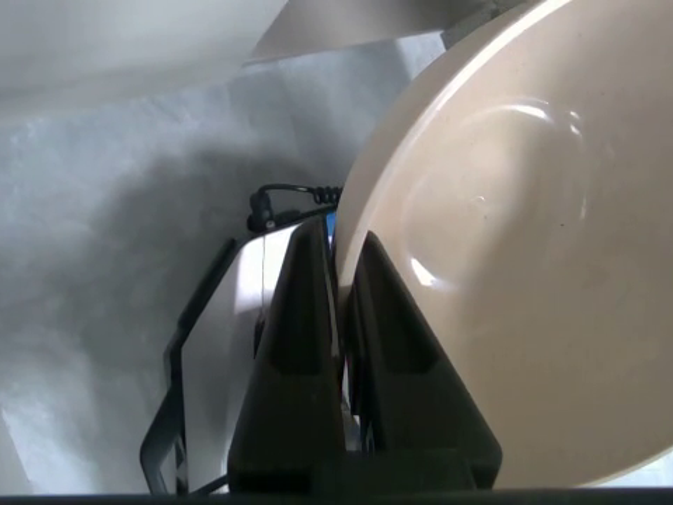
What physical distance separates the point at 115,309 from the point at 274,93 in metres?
0.449

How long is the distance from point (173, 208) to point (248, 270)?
10.35 inches

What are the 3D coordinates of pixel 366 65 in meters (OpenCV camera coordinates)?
(0.053, -0.345, 0.848)

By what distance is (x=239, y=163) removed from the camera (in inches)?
30.33

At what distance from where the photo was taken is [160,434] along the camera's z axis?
538 millimetres

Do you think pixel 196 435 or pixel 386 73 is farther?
pixel 386 73

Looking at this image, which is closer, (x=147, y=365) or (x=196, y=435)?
(x=196, y=435)

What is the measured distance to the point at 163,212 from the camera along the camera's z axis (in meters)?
0.723

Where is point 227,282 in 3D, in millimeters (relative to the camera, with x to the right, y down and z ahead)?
(-130, 36, 535)

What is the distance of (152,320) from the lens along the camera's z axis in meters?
0.756

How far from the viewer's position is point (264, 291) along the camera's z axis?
1.813 feet

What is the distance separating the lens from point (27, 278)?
2.115 ft

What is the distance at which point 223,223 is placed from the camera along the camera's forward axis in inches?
30.31

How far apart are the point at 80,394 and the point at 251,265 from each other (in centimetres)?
43.5

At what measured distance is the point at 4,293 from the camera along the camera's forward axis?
0.634 metres

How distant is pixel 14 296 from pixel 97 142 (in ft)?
0.863

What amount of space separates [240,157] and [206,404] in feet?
1.355

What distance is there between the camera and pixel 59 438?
0.729 meters

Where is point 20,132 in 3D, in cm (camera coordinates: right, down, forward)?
(-44.2, -16.8, 60.0)

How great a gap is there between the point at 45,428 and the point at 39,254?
0.295 m
